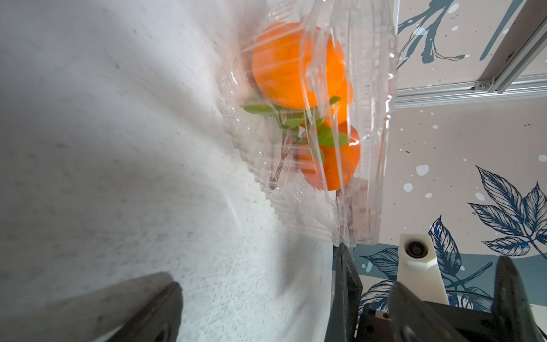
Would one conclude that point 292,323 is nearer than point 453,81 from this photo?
Yes

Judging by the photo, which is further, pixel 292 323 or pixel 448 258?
pixel 448 258

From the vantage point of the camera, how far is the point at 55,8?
60mm

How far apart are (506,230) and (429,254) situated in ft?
1.49

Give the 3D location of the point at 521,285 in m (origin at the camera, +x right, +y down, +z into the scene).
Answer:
(0.136, 0.059, 0.110)

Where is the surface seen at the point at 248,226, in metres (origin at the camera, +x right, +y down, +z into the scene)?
(-0.018, 0.038, 0.157)

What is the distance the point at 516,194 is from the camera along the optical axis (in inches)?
18.77

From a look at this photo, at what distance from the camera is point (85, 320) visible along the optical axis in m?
0.07

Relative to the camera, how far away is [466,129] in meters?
0.57

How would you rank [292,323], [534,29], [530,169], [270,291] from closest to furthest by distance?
1. [270,291]
2. [292,323]
3. [534,29]
4. [530,169]

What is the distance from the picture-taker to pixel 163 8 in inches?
3.50

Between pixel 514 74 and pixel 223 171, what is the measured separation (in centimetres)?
73.5

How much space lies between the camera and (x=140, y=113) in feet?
0.27

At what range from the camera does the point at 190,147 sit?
10.4 centimetres

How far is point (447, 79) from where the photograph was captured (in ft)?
1.92

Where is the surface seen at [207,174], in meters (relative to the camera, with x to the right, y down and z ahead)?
(-0.035, 0.002, 0.115)

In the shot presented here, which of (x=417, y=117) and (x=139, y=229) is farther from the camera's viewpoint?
(x=417, y=117)

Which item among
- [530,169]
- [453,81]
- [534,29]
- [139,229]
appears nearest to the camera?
[139,229]

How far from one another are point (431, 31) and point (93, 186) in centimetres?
65.8

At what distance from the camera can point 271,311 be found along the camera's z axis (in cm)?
19.9

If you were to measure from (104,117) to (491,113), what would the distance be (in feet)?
2.71

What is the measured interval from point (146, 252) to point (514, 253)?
70.8 centimetres

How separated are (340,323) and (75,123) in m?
0.20
